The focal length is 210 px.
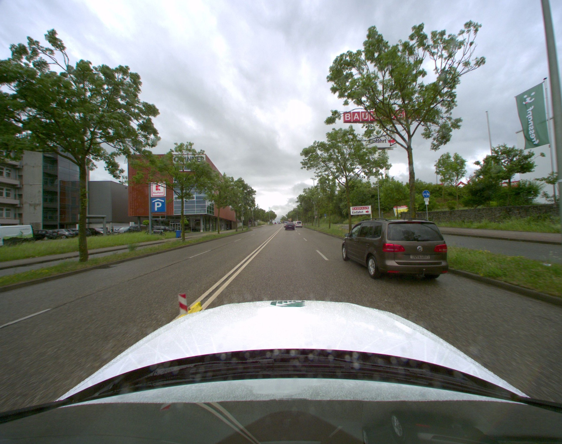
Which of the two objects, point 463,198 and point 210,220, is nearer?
point 463,198

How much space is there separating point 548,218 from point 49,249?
32035mm

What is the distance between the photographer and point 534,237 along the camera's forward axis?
9.22m

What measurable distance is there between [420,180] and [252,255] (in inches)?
2079

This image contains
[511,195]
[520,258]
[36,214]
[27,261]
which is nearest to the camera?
[520,258]

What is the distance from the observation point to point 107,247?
62.8 feet

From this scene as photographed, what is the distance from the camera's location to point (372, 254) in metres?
5.59

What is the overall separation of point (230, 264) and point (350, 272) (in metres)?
4.37

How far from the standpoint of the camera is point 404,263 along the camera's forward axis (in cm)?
449

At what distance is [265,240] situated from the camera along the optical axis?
733 inches

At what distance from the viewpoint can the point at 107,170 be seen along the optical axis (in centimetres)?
1172

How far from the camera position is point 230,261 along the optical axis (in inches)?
337

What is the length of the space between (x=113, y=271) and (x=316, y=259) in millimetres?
7761

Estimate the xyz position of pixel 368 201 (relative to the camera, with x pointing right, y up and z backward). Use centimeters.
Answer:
(1825, 419, -4596)

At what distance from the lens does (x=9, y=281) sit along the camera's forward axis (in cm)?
657

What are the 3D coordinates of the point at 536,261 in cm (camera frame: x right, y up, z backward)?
(626, -99, -522)

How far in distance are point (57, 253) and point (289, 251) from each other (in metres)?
16.9

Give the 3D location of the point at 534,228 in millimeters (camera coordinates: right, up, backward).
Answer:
(13651, -432, -11486)

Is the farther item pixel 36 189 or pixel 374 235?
pixel 36 189

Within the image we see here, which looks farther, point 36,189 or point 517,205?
point 36,189

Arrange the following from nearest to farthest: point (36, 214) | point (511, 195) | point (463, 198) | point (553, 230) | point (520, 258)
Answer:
point (520, 258) < point (553, 230) < point (511, 195) < point (463, 198) < point (36, 214)

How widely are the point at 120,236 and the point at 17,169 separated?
48.9 meters

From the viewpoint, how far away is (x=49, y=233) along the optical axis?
27.9 metres
